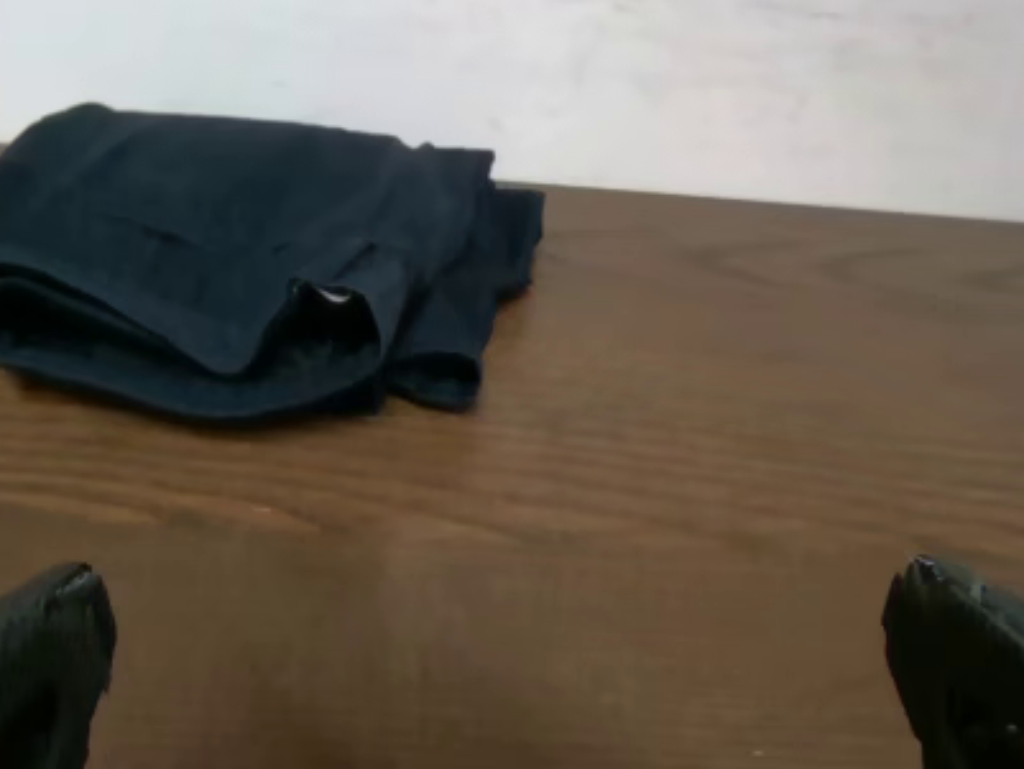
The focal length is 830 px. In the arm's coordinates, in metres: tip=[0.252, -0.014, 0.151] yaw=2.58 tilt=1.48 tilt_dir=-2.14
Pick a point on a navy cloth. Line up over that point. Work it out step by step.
Navy cloth: pixel (225, 269)
Where the gripper would land: below the image
Gap right in the image ≈ -0.123 m
Gap up in the image ≈ 0.301 m
Image right, in the arm's axes = (cos(yaw), sin(yaw)) = (cos(2.58), sin(2.58)) = (-0.846, 0.533)
Image up, in the arm's axes = (-sin(yaw), cos(yaw)) = (-0.533, -0.846)
Move = gap right * image right + gap up * image up = -0.123 * (-0.846, 0.533) + 0.301 * (-0.533, -0.846) = (-0.056, -0.320) m
Goal = tip + move = (0.252, -0.014) + (-0.056, -0.320) = (0.196, -0.334) m
Length of the move = sqrt((-0.056)^2 + (-0.320)^2) = 0.325 m
Already lined up (within 0.02 m)? 0.325 >= 0.02, so no
